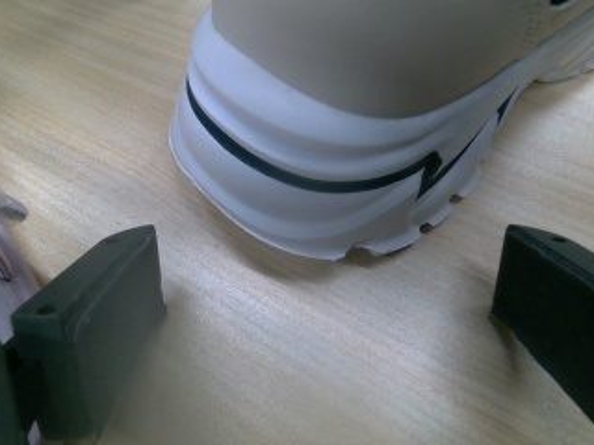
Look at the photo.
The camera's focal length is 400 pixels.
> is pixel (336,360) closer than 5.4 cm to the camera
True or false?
false
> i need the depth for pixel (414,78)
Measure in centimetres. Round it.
approx. 7 cm
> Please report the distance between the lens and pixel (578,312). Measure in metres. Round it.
approx. 0.07 m
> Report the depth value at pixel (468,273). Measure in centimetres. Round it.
approx. 11 cm
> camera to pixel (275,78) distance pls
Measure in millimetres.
approx. 76 mm
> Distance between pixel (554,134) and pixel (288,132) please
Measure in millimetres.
approx. 96 mm
